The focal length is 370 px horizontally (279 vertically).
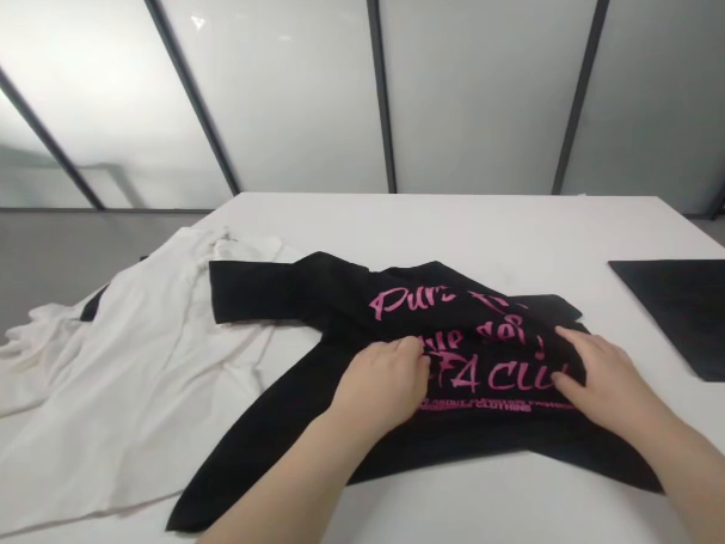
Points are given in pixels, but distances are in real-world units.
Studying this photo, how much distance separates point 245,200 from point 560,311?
0.893 meters

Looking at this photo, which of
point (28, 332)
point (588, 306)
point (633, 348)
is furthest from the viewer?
point (28, 332)

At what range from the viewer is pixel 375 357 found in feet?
1.503

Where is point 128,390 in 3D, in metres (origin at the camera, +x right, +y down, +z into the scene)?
(-0.282, 0.191, 0.563)

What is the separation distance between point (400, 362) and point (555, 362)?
226 mm

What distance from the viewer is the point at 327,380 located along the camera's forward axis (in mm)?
507

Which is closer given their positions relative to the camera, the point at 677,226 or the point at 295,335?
the point at 295,335

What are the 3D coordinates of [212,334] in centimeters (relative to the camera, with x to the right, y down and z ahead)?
(-21.0, 11.6, 61.9)

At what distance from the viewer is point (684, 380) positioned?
433mm

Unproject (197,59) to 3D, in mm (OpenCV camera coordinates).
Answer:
(-816, -1414, 1891)

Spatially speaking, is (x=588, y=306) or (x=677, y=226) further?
(x=677, y=226)

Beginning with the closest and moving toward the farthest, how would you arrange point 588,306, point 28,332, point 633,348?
point 633,348 → point 588,306 → point 28,332

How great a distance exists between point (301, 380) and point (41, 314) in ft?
1.585

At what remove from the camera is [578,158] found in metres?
1.906

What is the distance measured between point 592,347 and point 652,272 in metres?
0.353

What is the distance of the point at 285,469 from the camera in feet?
1.209

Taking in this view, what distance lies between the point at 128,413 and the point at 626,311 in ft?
2.281

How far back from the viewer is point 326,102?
1922 millimetres

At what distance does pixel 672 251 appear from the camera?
0.660m

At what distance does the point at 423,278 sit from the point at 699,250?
1.925 ft

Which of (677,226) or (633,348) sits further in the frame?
(677,226)

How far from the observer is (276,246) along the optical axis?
853mm

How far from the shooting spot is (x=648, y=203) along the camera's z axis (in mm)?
838
